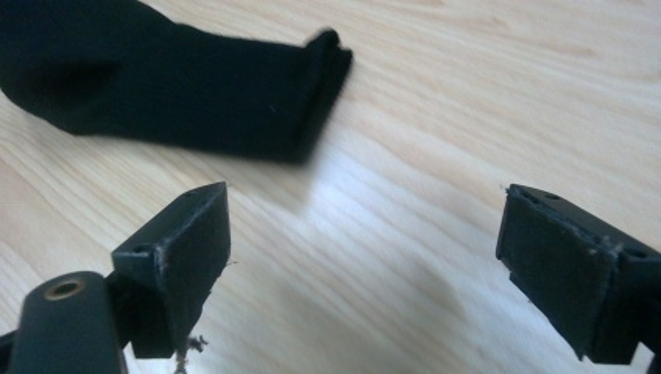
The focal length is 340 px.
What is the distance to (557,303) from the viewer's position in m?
0.073

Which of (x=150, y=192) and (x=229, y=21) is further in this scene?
(x=229, y=21)

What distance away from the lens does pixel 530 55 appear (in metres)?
0.177

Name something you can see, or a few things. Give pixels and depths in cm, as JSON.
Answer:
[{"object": "cuff", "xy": [325, 70], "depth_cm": 16.4}]

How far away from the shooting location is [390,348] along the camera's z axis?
11.1cm

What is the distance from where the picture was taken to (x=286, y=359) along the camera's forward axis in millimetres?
111

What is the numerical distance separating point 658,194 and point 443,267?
94 millimetres

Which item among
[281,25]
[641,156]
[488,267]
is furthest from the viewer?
[281,25]

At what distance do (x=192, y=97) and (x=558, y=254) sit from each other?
15.1cm

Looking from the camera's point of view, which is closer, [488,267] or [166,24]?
[488,267]

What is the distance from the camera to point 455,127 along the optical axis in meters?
0.156

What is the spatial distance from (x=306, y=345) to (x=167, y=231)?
6.7cm

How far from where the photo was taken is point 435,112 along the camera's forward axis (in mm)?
160

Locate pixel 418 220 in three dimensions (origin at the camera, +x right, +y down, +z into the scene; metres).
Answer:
(0.035, 0.013, 0.134)

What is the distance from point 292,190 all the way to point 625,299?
0.109 meters

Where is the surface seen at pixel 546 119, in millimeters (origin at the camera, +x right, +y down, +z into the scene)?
(100, -31, 156)

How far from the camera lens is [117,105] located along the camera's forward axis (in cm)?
15.6

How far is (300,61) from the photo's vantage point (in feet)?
0.545
